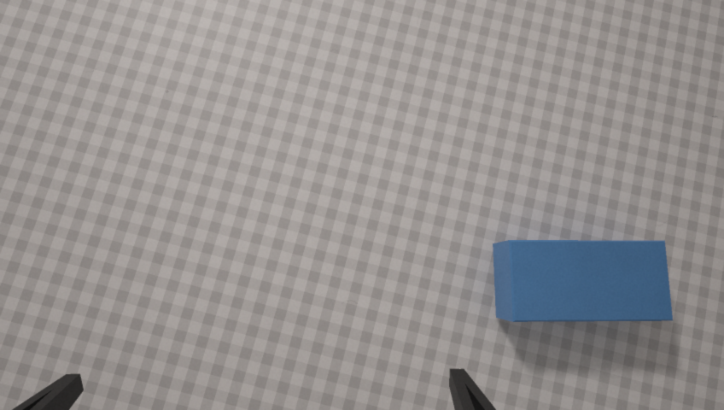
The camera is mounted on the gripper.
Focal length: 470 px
How far back from the lens is the block seen at (581, 280)? Use centimetres. Format: JSON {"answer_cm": 20}
Need depth of the spot at pixel (139, 193) from the camera. Use centimetres. Format: JSON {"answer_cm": 22}
Is the spot at pixel (552, 310) at less than 10 centimetres from the camera? Format: JSON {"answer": false}
Does the spot at pixel (266, 384) lie beyond 40 centimetres of the camera? Format: JSON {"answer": false}
Measure the block seen at (581, 280) to the spot at pixel (395, 340), straight line. Use centimetres. Format: JSON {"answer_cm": 9}
What's the z-distance of the spot at pixel (445, 287) from the camera? Use centimetres. Format: JSON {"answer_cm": 22}
Depth estimate for the spot at pixel (395, 340), please. Use centimetres. Format: JSON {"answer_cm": 22}
Estimate the distance between the camera and the spot at pixel (346, 151). Use centimetres. Format: JSON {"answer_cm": 23}
